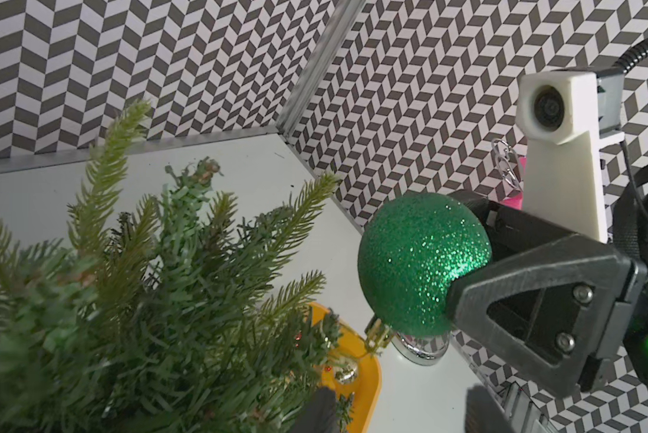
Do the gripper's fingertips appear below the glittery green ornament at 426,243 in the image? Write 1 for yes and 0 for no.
1

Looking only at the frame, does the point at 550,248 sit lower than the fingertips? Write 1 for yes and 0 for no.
0

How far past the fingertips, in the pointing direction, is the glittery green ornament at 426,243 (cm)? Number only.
6.1

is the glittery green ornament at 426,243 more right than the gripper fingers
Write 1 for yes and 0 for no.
1

